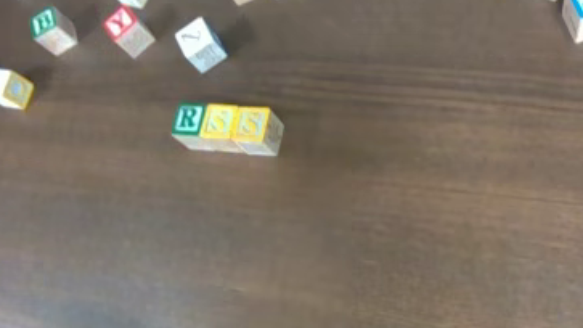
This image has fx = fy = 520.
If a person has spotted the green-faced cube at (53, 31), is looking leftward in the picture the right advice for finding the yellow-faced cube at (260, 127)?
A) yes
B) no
B) no
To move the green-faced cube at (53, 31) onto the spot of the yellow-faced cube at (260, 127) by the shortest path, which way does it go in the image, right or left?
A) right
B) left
A) right
